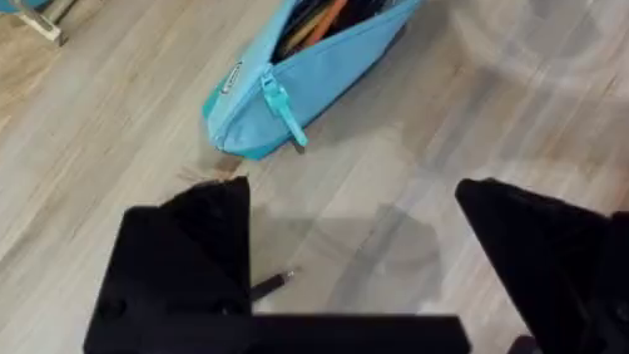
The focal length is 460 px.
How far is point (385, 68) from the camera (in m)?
0.45
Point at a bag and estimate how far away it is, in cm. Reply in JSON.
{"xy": [275, 92], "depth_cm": 36.5}
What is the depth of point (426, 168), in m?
0.43
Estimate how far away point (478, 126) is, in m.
0.43
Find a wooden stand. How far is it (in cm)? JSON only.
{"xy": [44, 20], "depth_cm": 46.4}
